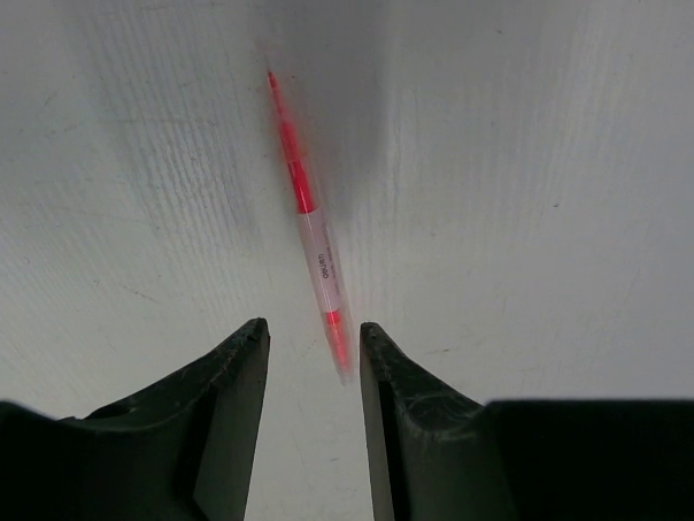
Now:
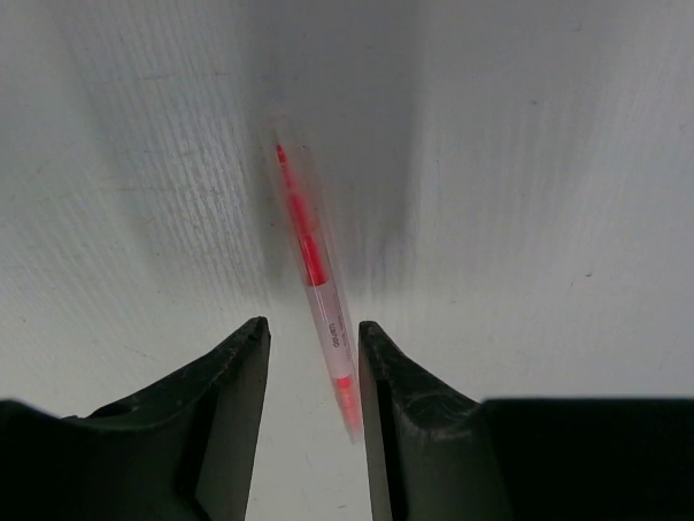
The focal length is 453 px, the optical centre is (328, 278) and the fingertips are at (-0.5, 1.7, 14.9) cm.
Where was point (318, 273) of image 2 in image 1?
[307, 202]
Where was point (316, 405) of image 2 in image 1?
[307, 347]
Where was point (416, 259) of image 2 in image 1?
[397, 191]
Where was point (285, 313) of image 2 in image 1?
[277, 247]
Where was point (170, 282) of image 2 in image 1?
[169, 217]
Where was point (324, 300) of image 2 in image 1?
[313, 230]
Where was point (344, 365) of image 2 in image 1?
[333, 298]
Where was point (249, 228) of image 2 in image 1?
[244, 159]
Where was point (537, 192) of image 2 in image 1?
[505, 121]
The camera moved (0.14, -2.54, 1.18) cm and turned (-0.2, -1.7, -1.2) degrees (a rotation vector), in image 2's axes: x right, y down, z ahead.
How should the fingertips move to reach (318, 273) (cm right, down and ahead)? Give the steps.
In image 1: (307, 202)
Lens distortion: small
Without the rotation = (307, 202) rotated by (0.2, 1.7, 1.2) degrees = (322, 200)
Shift in y = 200 - 273 = -73 px
Pixels from centre = 200 - 278 = -78 px
Depth = (focal length · move down - pixels from centre · move ahead) / shift = (453 · (-2.54) - (-78) · 1.18) / (-73) = (-1150.62 - (-92.04)) / (-73) = -1058.58 / (-73) = 14.5 cm
Right of the camera = (x - centre x) · depth / focal length = (318 - 328) · 14.5 / 453 = -0.3 cm
Down from the camera = (y - centre y) · depth / focal length = (273 - 278) · 14.5 / 453 = -0.2 cm
From the fingertips = (right, down, depth) - fingertips = (-0.3, -0.2, 14.5) - (-0.5, 1.7, 14.9) = (0.2, -1.9, -0.4) cm
Between the fingers? maybe
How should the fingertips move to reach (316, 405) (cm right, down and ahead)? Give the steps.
In image 1: (307, 347)
Lens distortion: small
Without the rotation = (307, 347) rotated by (0.2, 1.7, 1.2) degrees = (319, 345)
Shift in y = 345 - 405 = -60 px
Pixels from centre = 345 - 278 = 67 px
Depth = (focal length · move down - pixels from centre · move ahead) / shift = (453 · (-2.54) - 67 · 1.18) / (-60) = (-1150.62 - 79.06) / (-60) = -1229.68 / (-60) = 20.5 cm
Right of the camera = (x - centre x) · depth / focal length = (316 - 328) · 20.5 / 453 = -0.5 cm
Down from the camera = (y - centre y) · depth / focal length = (405 - 278) · 20.5 / 453 = 5.7 cm
From the fingertips = (right, down, depth) - fingertips = (-0.5, 5.7, 20.5) - (-0.5, 1.7, 14.9) = (0.0, 4.0, 5.6) cm
Between the fingers? no
